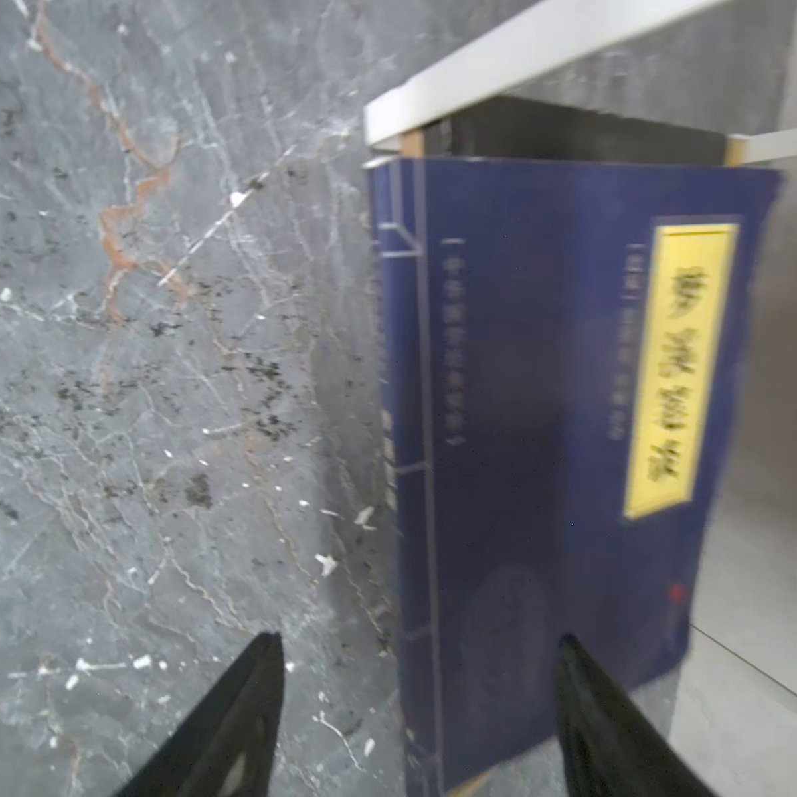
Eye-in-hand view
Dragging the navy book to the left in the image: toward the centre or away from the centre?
Toward the centre.

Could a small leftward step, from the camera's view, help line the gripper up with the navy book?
No.

